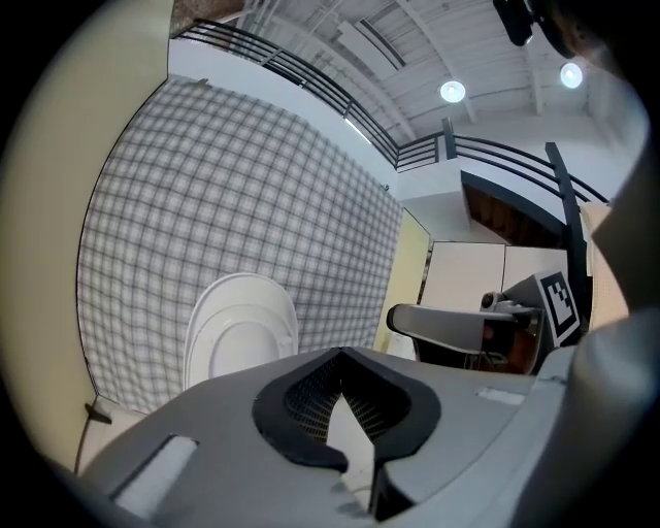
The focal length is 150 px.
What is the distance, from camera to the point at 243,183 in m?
0.559

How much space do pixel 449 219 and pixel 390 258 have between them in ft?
6.322

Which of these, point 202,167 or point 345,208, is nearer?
point 202,167

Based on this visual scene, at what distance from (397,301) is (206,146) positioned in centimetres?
169.0

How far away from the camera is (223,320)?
0.362m

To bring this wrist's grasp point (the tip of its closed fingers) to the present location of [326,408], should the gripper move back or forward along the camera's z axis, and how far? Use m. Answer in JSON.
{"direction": "back", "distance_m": 0.028}

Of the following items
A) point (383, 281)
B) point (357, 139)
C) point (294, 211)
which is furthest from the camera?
point (357, 139)

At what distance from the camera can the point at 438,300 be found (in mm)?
1655

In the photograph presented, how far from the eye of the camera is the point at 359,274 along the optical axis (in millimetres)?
1009

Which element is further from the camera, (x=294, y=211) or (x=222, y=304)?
(x=294, y=211)

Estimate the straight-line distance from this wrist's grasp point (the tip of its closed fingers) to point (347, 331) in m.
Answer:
0.975

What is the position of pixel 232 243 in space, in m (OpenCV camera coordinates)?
(-0.398, -0.084, 0.562)

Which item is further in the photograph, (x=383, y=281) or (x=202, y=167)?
(x=383, y=281)

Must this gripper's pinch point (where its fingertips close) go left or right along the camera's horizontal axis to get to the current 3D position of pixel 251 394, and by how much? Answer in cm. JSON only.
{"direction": "left", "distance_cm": 4.2}

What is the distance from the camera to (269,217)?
63.3cm

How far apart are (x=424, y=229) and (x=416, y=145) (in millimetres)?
1942

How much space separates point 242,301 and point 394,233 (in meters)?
1.198

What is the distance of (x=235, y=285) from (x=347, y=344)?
34.04 inches

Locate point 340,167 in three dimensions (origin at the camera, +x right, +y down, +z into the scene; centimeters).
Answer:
(5.6, -57.8, 83.6)

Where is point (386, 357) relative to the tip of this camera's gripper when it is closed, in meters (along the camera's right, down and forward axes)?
(0.026, 0.005, -0.024)

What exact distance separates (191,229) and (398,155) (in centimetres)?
338.7

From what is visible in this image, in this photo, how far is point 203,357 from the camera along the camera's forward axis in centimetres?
31.3

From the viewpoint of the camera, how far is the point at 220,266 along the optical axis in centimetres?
54.4

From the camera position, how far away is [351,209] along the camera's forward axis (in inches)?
35.99

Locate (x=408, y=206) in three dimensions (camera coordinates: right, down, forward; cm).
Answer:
(127.0, -95.2, 231.7)

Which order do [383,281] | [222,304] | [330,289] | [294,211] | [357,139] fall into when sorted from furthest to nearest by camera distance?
1. [357,139]
2. [383,281]
3. [330,289]
4. [294,211]
5. [222,304]

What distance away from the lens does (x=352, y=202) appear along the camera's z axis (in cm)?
91.5
